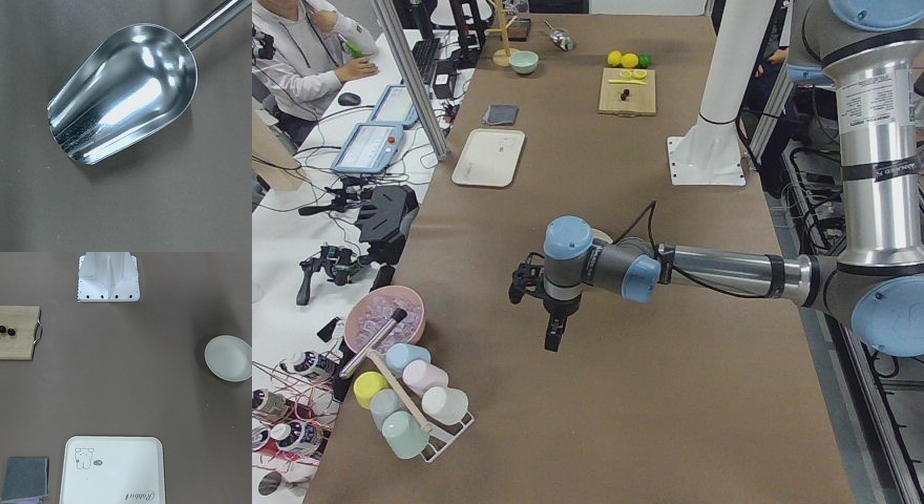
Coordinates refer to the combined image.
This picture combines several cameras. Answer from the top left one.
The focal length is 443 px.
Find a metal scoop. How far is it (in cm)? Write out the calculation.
Pixel: (124, 93)
Opposite edges: (136, 24), (188, 106)
Size in the image = sqrt((188 - 136)^2 + (106 - 24)^2) = 97 px
Real size ≈ 8.9 cm
Distance = focal length * real size / size in the image = 443 * 8.9 / 97 = 40.6 cm
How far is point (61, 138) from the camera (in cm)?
41.7
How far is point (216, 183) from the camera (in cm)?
42.4
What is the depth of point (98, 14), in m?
0.45
